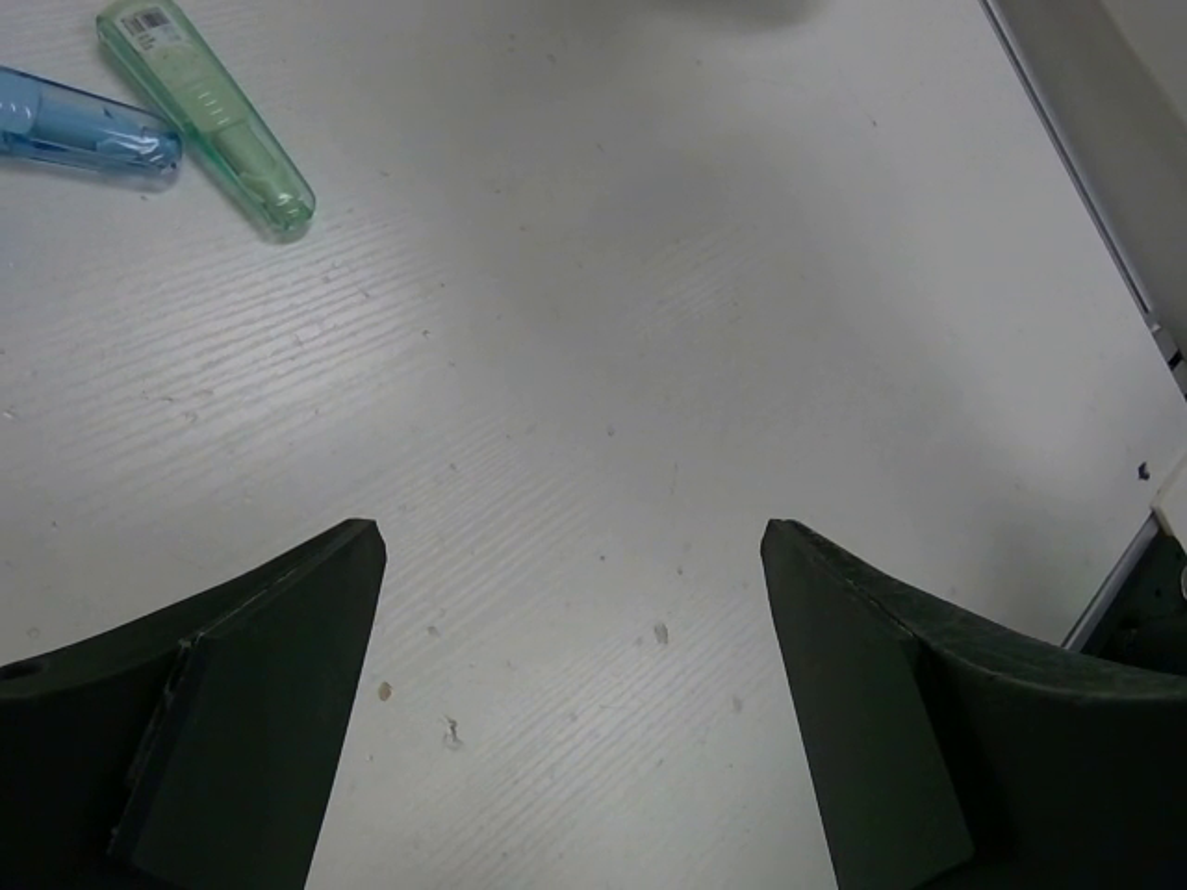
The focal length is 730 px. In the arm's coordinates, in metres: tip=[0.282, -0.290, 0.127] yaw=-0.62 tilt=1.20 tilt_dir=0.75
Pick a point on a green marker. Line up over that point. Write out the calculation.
Green marker: at (151, 36)
Where the gripper would land: (431, 583)
Offset right in the picture: about -0.105 m
Offset up in the picture: about 0.168 m
Picture right, in the arm's axes = (cos(yaw), sin(yaw)) = (cos(-0.62), sin(-0.62)) = (0.814, -0.581)
Picture up, in the arm's axes = (-sin(yaw), cos(yaw)) = (0.581, 0.814)
Move = offset right * picture right + offset up * picture up = -0.105 * (0.814, -0.581) + 0.168 * (0.581, 0.814) = (0.012, 0.198) m
Goal = tip + move = (0.282, -0.290) + (0.012, 0.198) = (0.294, -0.092) m
Length of the move = sqrt(0.012^2 + 0.198^2) = 0.198 m
Already lined up (within 0.02 m)? 0.198 >= 0.02, so no
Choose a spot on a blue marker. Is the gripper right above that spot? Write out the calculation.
Blue marker: at (51, 121)
Where the gripper would land: (431, 583)
Offset right in the picture: about -0.126 m
Offset up in the picture: about 0.130 m
Picture right, in the arm's axes = (cos(yaw), sin(yaw)) = (cos(-0.62), sin(-0.62)) = (0.814, -0.581)
Picture up, in the arm's axes = (-sin(yaw), cos(yaw)) = (0.581, 0.814)
Move = offset right * picture right + offset up * picture up = -0.126 * (0.814, -0.581) + 0.130 * (0.581, 0.814) = (-0.027, 0.179) m
Goal = tip + move = (0.282, -0.290) + (-0.027, 0.179) = (0.255, -0.111) m
Length of the move = sqrt((-0.027)^2 + 0.179^2) = 0.181 m
Lined up (within 0.02 m)? 0.181 >= 0.02, so no
